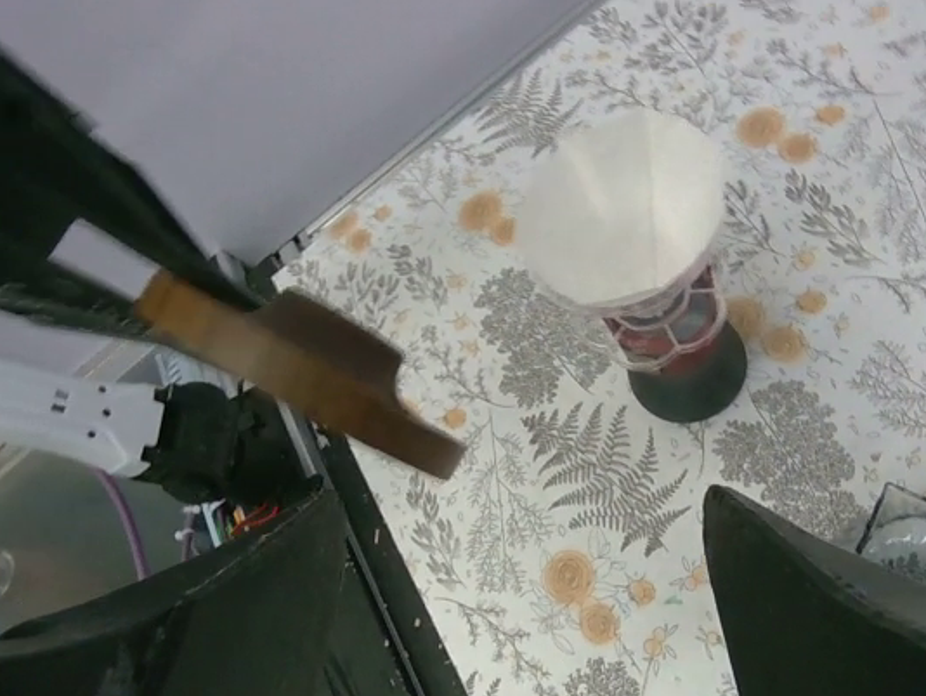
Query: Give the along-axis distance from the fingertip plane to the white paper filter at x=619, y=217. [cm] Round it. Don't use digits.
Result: twenty-one centimetres
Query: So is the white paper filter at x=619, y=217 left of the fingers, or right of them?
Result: right
